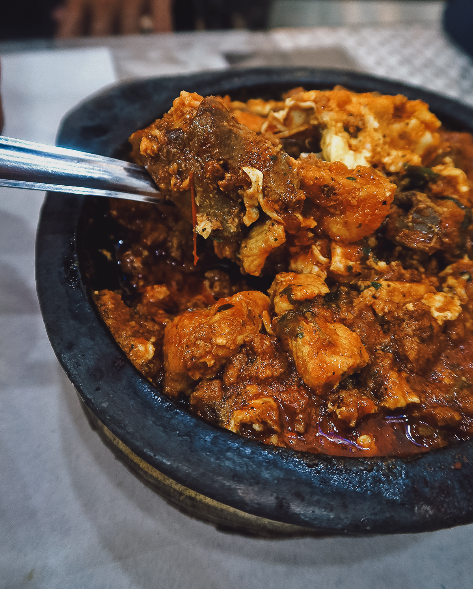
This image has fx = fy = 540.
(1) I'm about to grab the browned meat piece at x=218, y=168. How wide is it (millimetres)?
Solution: 30 millimetres or so.
